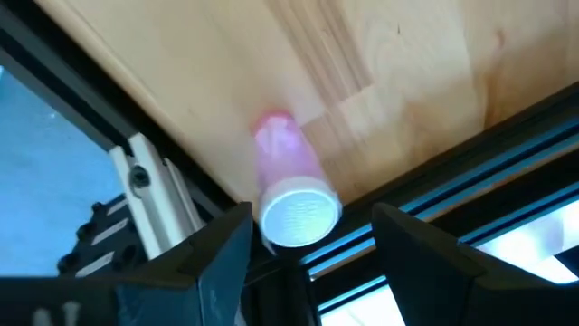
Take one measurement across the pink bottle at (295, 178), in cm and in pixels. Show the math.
True span ~ 2.3 cm
Edges: (259, 181), (325, 177)
Span in pixels = sqrt((325 - 259)**2 + (181 - 177)**2) = 66 px
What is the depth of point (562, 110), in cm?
15.1
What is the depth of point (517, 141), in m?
0.15
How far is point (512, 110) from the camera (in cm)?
16.1
